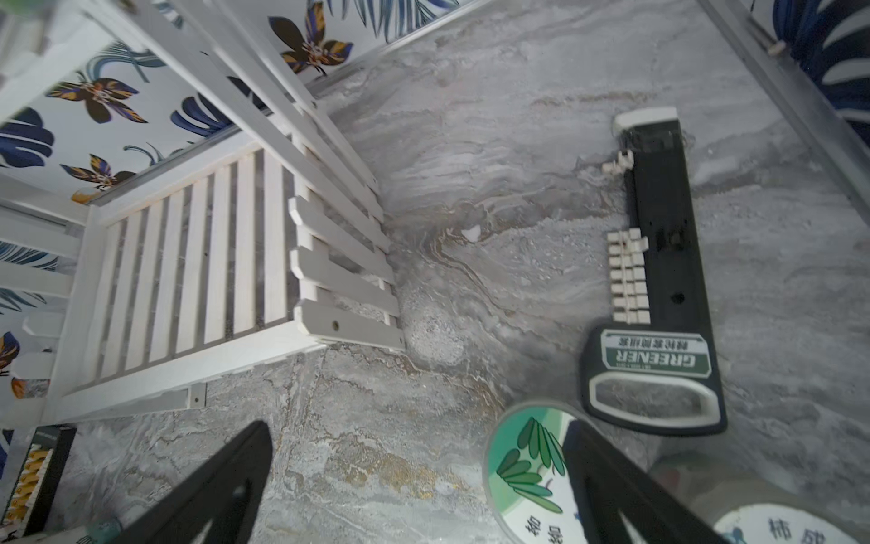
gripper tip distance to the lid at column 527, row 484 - 138mm
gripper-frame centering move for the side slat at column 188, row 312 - 200mm to the left, then 61mm down
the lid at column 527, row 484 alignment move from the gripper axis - 65mm to the right, then 110mm down
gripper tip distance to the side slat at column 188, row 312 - 258mm
